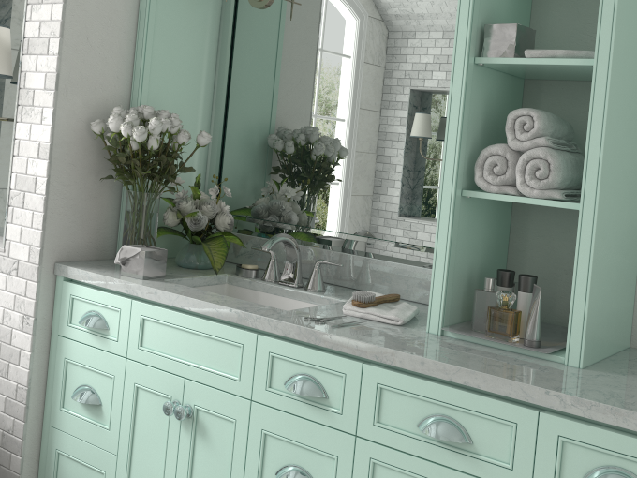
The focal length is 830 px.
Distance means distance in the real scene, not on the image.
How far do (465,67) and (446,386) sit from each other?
953mm

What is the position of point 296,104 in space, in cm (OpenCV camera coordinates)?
(-9, -57, 346)

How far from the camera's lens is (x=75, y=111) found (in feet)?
10.6

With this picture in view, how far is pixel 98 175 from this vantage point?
11.1 feet

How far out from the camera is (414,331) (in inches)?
103

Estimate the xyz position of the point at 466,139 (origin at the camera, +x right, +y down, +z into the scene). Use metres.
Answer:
(0.46, -0.31, 2.55)

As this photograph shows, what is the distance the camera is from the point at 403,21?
3.13 meters

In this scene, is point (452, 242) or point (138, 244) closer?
point (452, 242)

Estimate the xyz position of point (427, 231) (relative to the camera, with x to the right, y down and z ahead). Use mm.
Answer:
(408, -27, 3102)

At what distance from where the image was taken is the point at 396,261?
317 centimetres

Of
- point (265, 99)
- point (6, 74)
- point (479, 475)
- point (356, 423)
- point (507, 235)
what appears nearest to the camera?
point (479, 475)

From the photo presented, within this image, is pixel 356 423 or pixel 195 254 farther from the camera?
pixel 195 254

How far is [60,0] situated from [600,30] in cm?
201

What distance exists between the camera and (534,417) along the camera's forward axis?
2.11m

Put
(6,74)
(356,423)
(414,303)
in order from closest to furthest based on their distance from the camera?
(356,423), (414,303), (6,74)

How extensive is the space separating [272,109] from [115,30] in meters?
0.72

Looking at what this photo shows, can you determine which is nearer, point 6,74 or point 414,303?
point 414,303

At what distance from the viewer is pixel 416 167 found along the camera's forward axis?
3120mm

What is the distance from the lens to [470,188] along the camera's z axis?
8.61ft

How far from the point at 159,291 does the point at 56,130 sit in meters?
0.80

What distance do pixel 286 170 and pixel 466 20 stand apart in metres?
1.23

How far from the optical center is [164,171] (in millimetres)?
3266

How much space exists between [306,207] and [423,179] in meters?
0.57
